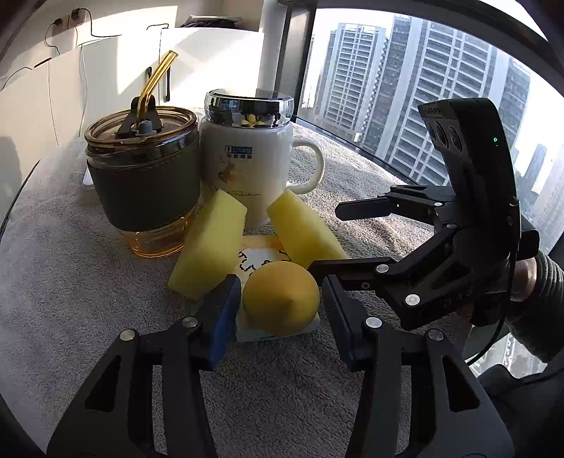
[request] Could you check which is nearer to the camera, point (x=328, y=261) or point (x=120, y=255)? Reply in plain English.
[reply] Point (x=328, y=261) is in front.
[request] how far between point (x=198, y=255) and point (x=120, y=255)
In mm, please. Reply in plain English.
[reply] Roughly 109 mm in a straight line.
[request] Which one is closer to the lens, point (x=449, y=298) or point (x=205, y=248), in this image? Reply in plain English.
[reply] Should be point (x=449, y=298).
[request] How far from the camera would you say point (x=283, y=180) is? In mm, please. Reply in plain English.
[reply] 196 mm from the camera.
